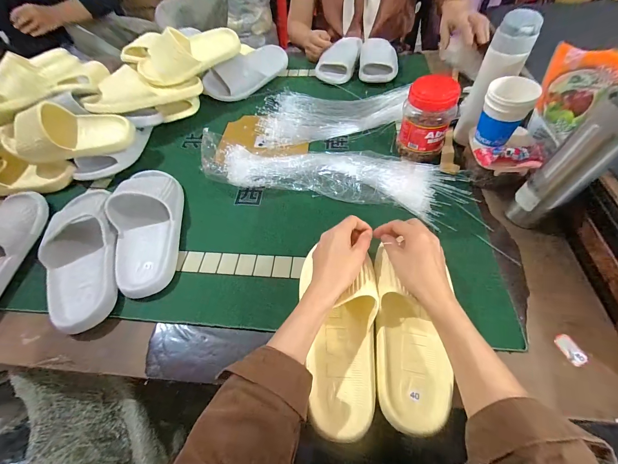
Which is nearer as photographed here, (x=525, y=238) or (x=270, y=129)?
(x=525, y=238)

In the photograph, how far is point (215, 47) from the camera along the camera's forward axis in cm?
69.8

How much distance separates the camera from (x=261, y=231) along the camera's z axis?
53.5 centimetres

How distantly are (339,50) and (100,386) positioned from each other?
3.170ft

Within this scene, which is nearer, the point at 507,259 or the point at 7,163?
the point at 507,259

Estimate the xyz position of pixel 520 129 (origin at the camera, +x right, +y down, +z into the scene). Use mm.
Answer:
(397, -192, 519)

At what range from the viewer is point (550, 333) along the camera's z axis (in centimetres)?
37.5

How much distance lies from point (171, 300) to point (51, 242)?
23.4cm

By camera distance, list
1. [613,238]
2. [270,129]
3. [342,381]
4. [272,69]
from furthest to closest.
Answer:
[272,69]
[270,129]
[613,238]
[342,381]

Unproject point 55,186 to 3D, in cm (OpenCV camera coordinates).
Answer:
(-54.8, -9.8, 59.6)

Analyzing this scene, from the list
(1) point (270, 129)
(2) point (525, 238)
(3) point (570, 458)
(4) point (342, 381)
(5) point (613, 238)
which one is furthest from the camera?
(1) point (270, 129)

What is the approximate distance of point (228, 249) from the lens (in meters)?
0.52

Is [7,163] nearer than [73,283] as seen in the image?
No

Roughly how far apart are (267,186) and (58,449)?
19.67 inches

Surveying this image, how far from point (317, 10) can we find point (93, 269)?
110.0 cm

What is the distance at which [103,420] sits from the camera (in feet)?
1.44

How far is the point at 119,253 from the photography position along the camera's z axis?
465 mm

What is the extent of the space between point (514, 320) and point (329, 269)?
0.894 ft

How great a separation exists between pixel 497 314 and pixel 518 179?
0.845 ft

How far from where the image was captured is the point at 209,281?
44.6cm

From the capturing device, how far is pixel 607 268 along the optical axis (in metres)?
0.39

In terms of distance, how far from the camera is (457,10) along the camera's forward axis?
68.5 centimetres

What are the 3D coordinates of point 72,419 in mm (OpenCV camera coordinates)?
(-362, 287, 424)
